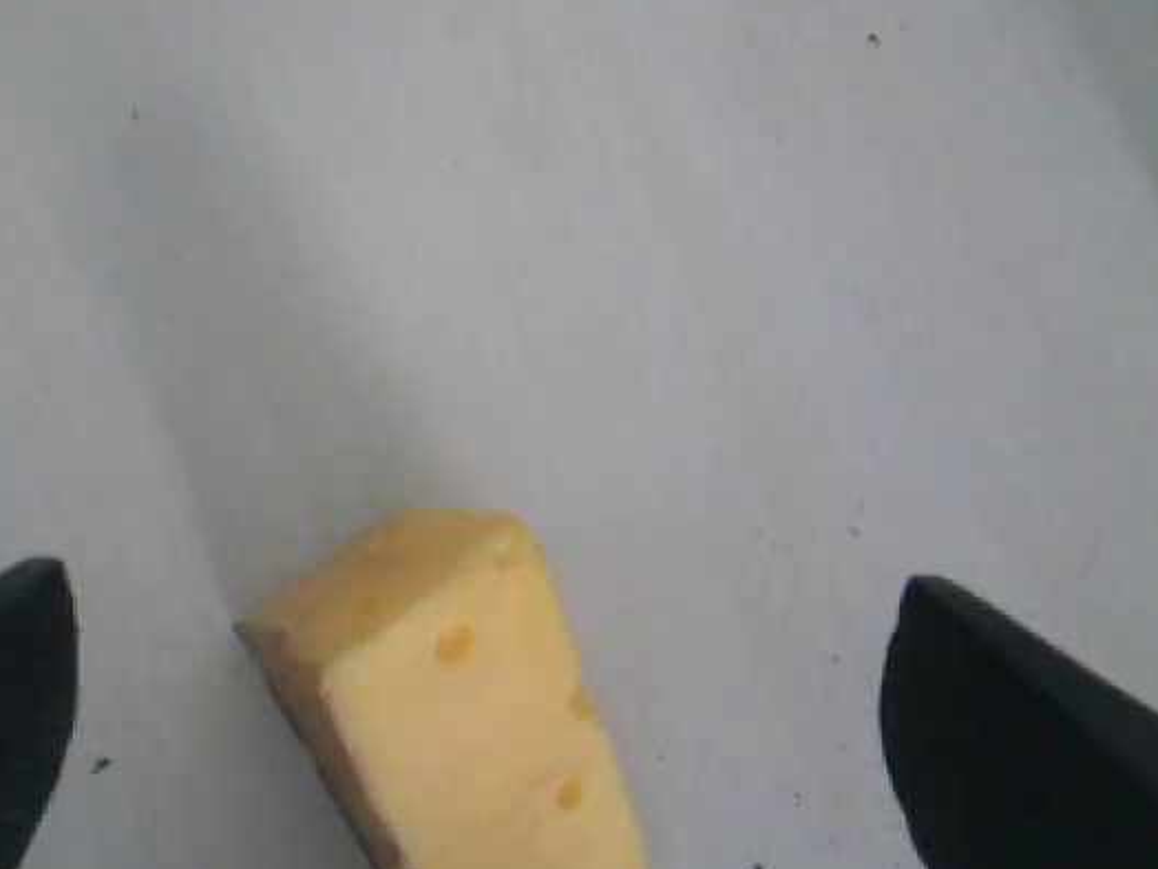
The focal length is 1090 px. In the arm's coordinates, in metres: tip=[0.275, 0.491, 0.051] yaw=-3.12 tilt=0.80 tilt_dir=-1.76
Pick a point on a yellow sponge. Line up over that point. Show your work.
Yellow sponge: at (460, 750)
Going straight down, the gripper lands at: (477, 664)
Error right in the picture ~ -0.001 m
Error up in the picture ~ -0.009 m
Picture right, in the arm's axes = (cos(yaw), sin(yaw)) = (cos(-3.12), sin(-3.12)) = (-1.000, -0.022)
Picture up, in the arm's axes = (-sin(yaw), cos(yaw)) = (0.022, -1.000)
Move = error right * picture right + error up * picture up = -0.001 * (-1.000, -0.022) + (-0.009) * (0.022, -1.000) = (0.001, 0.009) m
New position = tip + move = (0.275, 0.491) + (0.001, 0.009) = (0.276, 0.500) m
Distance to move = sqrt(0.001**2 + 0.009**2) = 0.009 m
Lined up before the move (within 0.02 m)? 0.009 < 0.02, so yes
